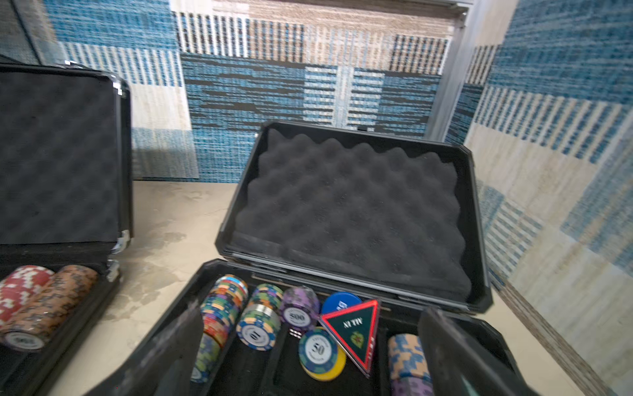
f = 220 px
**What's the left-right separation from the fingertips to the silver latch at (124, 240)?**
240 mm left

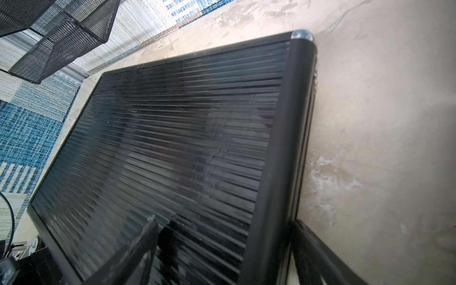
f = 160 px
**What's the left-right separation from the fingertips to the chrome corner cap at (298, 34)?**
51 mm right

